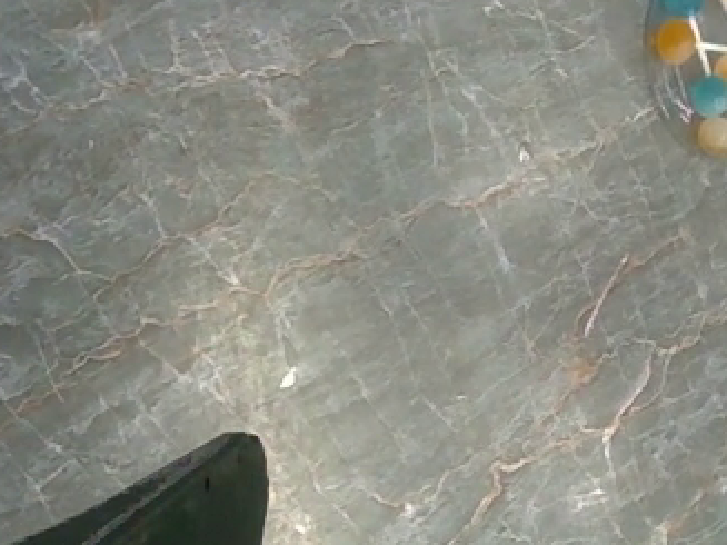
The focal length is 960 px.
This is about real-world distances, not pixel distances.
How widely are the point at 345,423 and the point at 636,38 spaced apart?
17.0 centimetres

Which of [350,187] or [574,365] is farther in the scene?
[574,365]

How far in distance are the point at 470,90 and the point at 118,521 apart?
222mm

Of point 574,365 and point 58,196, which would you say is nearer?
point 58,196

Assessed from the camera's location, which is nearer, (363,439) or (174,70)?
(174,70)

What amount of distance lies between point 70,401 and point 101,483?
0.023m

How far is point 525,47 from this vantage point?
0.314 m

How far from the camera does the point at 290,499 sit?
285mm

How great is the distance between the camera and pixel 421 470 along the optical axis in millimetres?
303

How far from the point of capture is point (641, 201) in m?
0.338

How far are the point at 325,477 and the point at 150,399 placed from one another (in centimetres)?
5.6

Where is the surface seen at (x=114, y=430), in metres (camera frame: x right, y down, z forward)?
(-0.063, 0.041, 0.264)

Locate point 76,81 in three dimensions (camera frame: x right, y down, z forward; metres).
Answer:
(-0.069, -0.047, 0.258)

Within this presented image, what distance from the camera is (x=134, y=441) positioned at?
10.47 inches

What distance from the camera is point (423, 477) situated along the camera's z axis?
0.997 feet

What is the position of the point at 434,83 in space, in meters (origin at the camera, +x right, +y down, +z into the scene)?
(0.023, -0.058, 0.301)

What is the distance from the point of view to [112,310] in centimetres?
26.3

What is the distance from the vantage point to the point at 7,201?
0.252 m

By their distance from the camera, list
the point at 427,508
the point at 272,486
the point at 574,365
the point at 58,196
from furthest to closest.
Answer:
1. the point at 574,365
2. the point at 427,508
3. the point at 272,486
4. the point at 58,196

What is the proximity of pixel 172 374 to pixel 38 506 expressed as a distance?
0.045 metres

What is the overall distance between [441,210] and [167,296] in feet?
0.285

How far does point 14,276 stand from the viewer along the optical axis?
25.3 centimetres

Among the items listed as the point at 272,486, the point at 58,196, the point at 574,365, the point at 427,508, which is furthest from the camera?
the point at 574,365
